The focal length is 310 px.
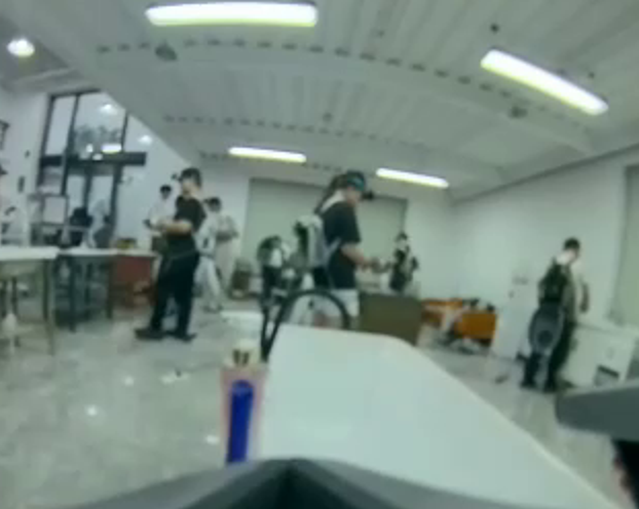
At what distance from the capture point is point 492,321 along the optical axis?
4.49 m

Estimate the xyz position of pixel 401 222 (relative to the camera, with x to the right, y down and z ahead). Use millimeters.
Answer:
(1547, -615, 5880)

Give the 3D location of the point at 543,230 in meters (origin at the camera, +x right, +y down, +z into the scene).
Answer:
(3.221, -0.427, 4.088)

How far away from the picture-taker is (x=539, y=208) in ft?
13.92

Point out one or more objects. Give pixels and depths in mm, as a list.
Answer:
- blue bottle [239, 415]: 333 mm

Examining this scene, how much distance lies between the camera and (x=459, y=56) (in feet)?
8.20

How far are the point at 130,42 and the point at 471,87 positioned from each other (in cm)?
333.3

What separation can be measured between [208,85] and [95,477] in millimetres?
3945

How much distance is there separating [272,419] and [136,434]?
105.7 centimetres

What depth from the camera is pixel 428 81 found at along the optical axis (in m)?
2.85

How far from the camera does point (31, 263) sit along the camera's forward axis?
5.363 feet

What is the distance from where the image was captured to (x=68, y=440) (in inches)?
37.53

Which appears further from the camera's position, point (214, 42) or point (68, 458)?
point (214, 42)

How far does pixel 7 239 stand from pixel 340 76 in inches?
126.98

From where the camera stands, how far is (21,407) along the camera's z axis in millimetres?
1049

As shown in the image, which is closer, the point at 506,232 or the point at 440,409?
the point at 440,409

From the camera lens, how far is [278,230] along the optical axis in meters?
5.72

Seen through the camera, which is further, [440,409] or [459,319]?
[459,319]
